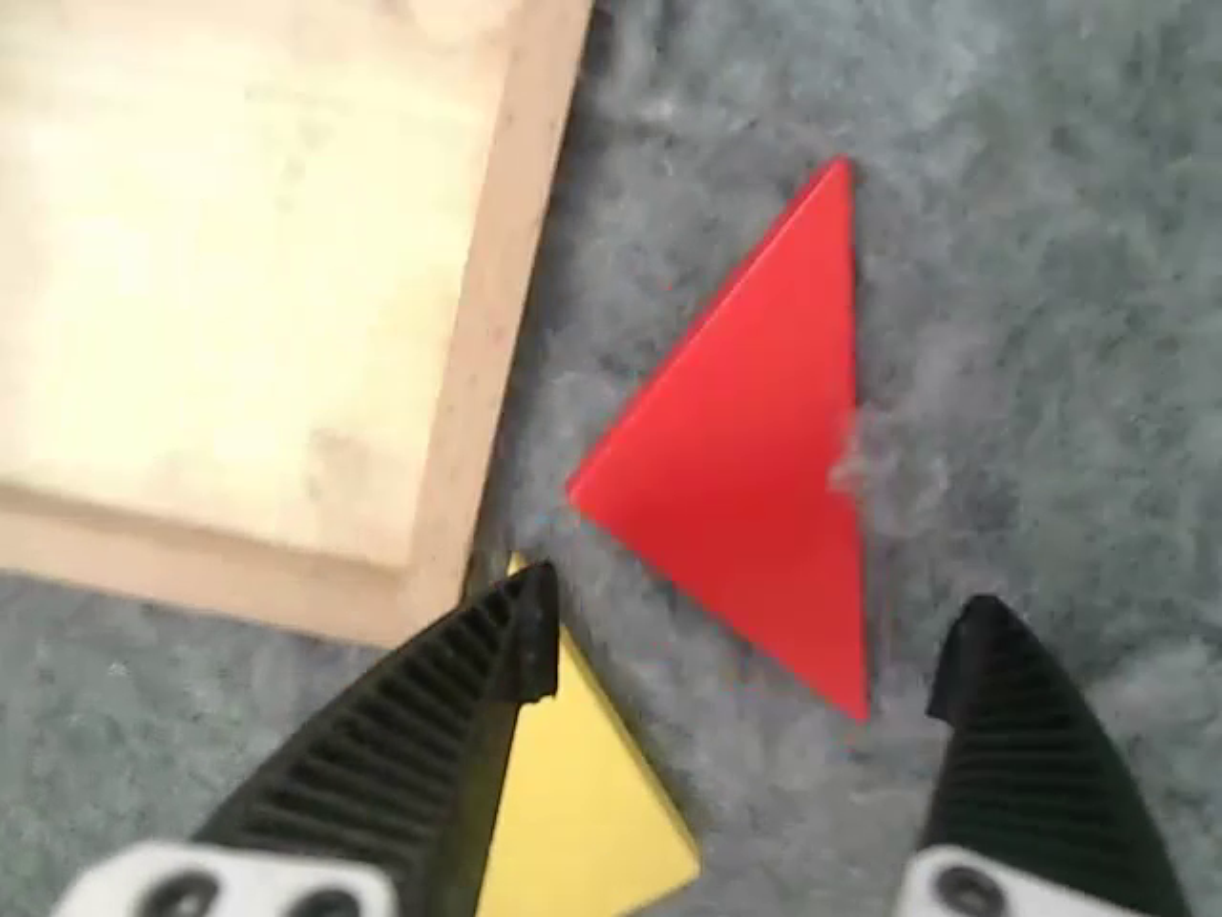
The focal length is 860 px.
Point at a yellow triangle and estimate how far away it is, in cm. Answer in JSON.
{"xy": [564, 805], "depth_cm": 16.2}
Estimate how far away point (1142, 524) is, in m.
0.16
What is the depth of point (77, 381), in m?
0.14
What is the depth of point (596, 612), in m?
0.16
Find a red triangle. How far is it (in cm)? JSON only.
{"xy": [757, 459], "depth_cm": 14.9}
